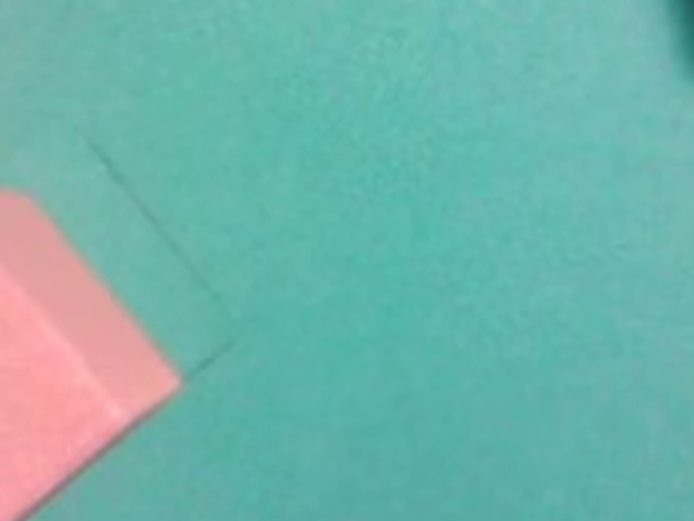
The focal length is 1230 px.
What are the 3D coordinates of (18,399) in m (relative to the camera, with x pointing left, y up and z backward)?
(0.031, -0.013, -0.113)

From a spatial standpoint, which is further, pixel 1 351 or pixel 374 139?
pixel 374 139

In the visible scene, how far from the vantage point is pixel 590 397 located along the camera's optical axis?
0.139 metres

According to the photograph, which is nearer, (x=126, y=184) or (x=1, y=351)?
(x=1, y=351)

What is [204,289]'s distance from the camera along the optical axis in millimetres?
140

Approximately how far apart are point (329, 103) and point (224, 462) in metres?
0.043

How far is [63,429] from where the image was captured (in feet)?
0.371

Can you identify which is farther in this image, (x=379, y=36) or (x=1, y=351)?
(x=379, y=36)

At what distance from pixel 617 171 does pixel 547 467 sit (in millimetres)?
34

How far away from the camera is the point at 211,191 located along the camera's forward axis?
0.140 m

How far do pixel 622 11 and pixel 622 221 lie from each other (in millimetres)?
23

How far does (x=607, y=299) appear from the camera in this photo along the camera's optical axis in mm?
139

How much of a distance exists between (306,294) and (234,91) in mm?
25

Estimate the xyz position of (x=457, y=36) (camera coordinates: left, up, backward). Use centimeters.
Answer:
(-1.2, 2.5, -13.9)

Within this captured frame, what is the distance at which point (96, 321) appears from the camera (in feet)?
0.416

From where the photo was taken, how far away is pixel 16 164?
141 mm

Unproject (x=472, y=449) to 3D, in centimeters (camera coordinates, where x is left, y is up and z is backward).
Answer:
(-1.4, -2.1, -14.0)

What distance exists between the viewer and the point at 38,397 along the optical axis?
0.370ft

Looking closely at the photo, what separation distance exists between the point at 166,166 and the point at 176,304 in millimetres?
16

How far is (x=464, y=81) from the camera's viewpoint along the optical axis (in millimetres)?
139

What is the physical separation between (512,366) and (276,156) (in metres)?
0.036
